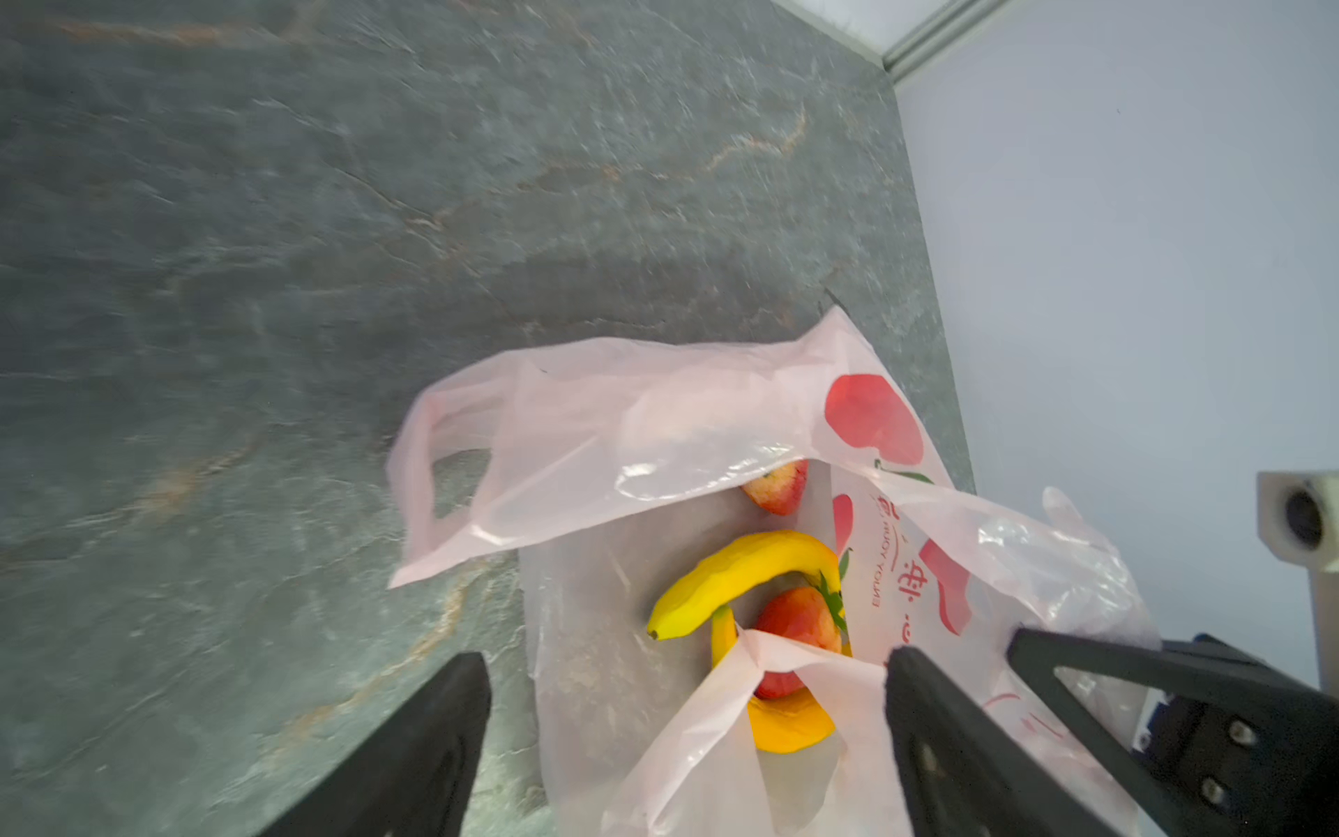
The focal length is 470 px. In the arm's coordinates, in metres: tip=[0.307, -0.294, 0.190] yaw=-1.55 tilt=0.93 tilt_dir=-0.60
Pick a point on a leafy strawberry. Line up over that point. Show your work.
Leafy strawberry: pixel (797, 623)
Going straight down, the gripper lands at: (457, 596)
Error right in the picture ≈ 0.212 m
Error up in the picture ≈ -0.028 m
Picture right, in the arm's axes = (cos(yaw), sin(yaw)) = (cos(-1.55), sin(-1.55)) = (0.021, -1.000)
Picture up, in the arm's axes = (-sin(yaw), cos(yaw)) = (1.000, 0.021)
Move = error right × picture right + error up × picture up = 0.212 × (0.021, -1.000) + (-0.028) × (1.000, 0.021) = (-0.024, -0.213) m
New position = tip + move = (0.307, -0.294) + (-0.024, -0.213) = (0.283, -0.507) m
Length of the move = √((-0.024)² + (-0.213)²) = 0.214 m
Lined up before moving (within 0.02 m)? 0.214 ≥ 0.02, so no
